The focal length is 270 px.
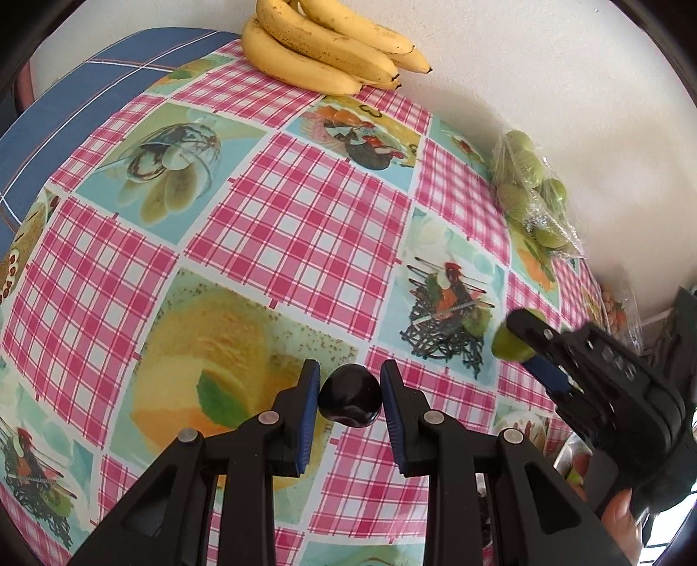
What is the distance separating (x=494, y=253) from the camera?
0.769 ft

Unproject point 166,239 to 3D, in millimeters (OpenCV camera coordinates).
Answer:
(-108, -36, 130)

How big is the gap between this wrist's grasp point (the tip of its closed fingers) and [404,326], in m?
0.060

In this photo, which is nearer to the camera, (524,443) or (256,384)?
(524,443)

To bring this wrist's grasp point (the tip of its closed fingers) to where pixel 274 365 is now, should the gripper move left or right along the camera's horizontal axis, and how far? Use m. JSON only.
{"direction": "left", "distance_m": 0.039}

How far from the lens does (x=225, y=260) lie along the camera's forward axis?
0.465 ft

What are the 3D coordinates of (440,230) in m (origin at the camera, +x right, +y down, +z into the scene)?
(0.079, -0.058, 0.212)

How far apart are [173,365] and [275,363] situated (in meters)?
0.057

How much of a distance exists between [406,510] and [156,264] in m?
0.221

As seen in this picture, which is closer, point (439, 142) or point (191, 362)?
point (191, 362)

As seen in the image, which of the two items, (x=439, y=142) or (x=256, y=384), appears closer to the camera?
(x=256, y=384)

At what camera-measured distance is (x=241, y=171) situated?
0.526 ft

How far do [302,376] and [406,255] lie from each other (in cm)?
12.2

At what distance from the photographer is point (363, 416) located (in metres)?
0.108

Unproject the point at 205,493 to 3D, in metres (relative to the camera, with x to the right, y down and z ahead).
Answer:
(-0.041, 0.056, 0.054)

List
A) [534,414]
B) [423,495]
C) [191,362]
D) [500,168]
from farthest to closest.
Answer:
1. [500,168]
2. [534,414]
3. [423,495]
4. [191,362]

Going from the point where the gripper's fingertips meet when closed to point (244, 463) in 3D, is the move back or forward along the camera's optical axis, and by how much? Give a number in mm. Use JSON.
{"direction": "back", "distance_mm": 73}

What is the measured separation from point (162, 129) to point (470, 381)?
31.7 centimetres

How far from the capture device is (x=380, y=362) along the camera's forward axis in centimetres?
16.0

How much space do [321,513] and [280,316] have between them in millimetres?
120

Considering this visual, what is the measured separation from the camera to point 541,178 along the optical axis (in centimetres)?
22.5

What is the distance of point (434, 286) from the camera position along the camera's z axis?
0.193m

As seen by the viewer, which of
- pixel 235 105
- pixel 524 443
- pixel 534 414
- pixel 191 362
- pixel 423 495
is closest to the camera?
pixel 524 443

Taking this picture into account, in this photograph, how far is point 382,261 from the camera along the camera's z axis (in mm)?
181

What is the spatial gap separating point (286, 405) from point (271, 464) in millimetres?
25

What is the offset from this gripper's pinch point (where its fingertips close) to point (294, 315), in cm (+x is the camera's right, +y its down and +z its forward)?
(-2.9, -2.6, 1.8)

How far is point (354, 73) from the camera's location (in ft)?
0.649
